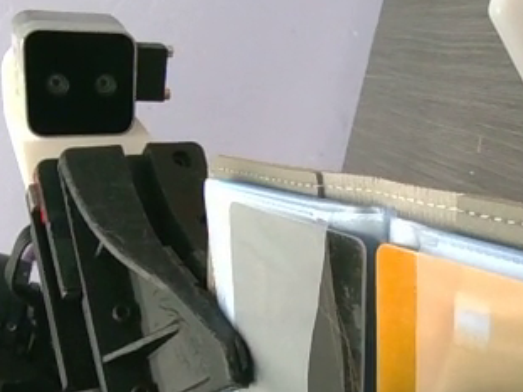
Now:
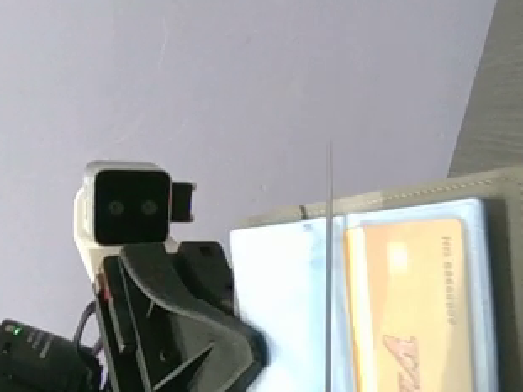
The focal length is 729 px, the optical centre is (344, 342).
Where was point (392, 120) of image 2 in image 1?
[302, 16]
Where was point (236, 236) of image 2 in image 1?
moved
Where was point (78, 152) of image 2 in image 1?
out of view
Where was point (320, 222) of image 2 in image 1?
moved
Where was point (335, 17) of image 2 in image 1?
out of view
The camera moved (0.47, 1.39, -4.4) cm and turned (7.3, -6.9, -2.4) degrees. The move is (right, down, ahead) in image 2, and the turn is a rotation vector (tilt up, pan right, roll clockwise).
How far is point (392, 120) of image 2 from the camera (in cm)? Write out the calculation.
Same point in image 1: (302, 16)
Lens distortion: small
Corrected for the turn = (302, 16) rotated by (-7.3, 6.9, 2.4) degrees = (401, 122)
Parallax in x = 401 - 392 = 9 px, too small to triangulate
Depth by eye: about 76.2 cm
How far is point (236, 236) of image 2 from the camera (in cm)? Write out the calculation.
Same point in image 1: it moved, so can't triangulate
Depth by eye: about 28.8 cm
